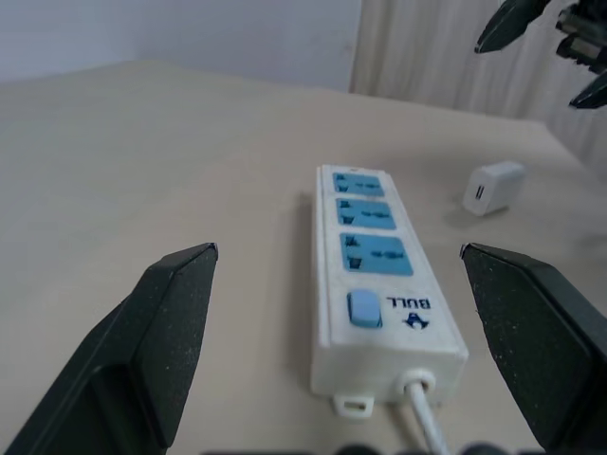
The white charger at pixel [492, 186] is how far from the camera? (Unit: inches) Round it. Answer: 11 inches from the camera.
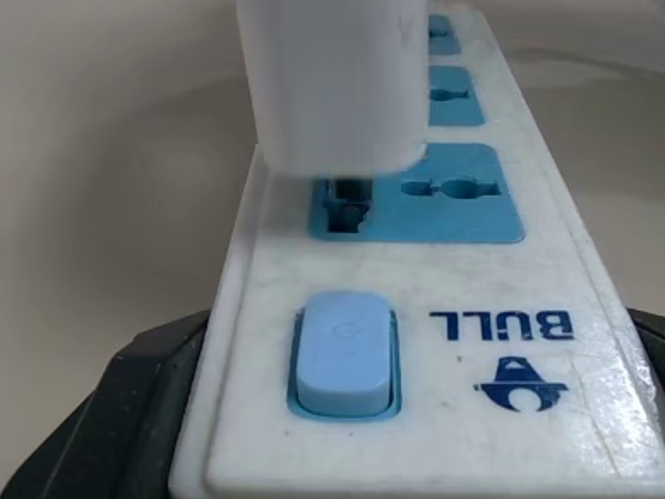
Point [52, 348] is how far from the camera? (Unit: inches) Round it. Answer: 5 inches from the camera.
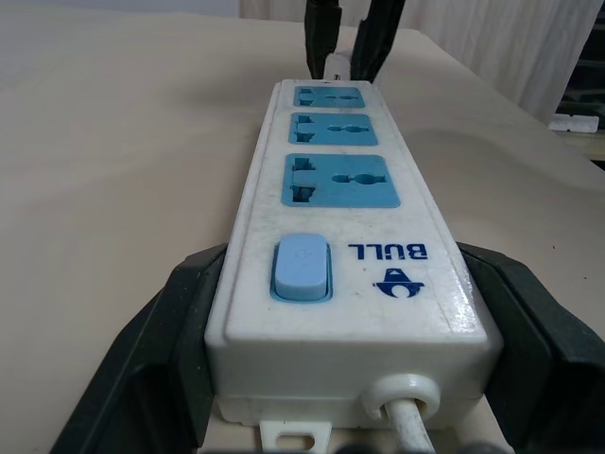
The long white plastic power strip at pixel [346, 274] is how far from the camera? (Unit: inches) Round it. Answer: 3 inches from the camera.
